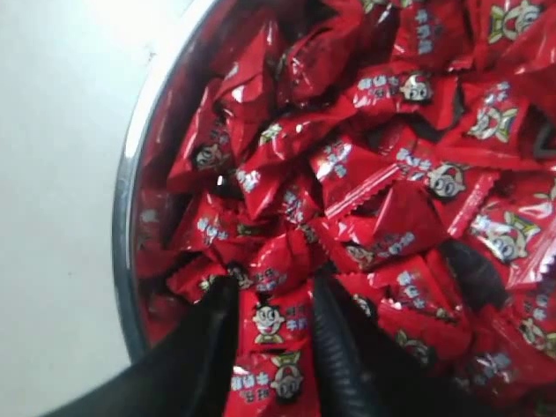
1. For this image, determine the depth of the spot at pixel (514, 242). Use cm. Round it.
13 cm
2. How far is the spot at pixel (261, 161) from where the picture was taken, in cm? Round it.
15 cm
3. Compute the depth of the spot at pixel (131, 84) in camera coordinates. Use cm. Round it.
20 cm
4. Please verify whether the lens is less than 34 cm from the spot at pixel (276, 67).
yep
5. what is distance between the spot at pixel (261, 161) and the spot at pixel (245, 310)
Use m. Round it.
0.06 m
